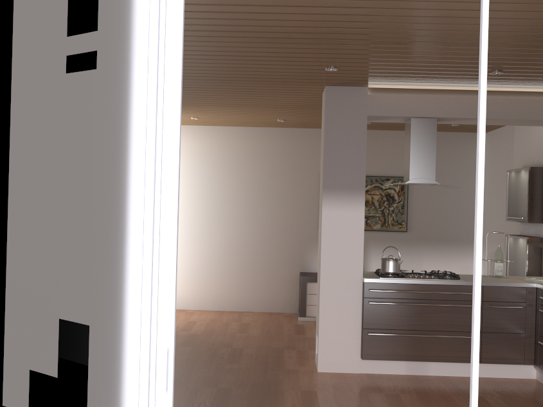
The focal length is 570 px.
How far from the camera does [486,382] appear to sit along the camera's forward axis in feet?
17.0

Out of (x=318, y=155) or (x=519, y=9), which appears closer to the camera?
(x=519, y=9)

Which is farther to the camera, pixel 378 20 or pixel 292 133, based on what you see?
pixel 292 133

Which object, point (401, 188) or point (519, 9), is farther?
point (401, 188)

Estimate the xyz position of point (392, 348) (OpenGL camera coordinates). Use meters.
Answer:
(1.12, -1.35, -5.27)

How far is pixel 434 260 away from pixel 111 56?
7.09 m

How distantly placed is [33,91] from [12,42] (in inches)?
7.2

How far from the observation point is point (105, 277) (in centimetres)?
193

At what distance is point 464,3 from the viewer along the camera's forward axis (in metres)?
3.15

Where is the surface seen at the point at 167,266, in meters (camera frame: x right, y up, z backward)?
(-0.36, -0.22, -1.96)

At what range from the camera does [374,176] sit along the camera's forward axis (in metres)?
8.27

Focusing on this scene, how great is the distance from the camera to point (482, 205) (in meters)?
1.94

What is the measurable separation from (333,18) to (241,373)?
3.30 metres

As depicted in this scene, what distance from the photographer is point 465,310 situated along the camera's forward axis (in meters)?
5.26

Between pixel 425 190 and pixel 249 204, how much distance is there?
8.46ft

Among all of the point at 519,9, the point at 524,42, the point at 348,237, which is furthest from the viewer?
the point at 348,237

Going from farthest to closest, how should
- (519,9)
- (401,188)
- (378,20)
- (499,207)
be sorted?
(401,188), (499,207), (378,20), (519,9)

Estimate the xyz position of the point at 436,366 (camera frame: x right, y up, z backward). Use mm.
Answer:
(1544, -1529, -5341)

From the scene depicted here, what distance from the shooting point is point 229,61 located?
14.9ft

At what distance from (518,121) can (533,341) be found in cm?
208

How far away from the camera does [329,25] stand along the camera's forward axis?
3599mm

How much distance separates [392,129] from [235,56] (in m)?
4.32

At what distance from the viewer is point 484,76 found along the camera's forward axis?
6.38 ft
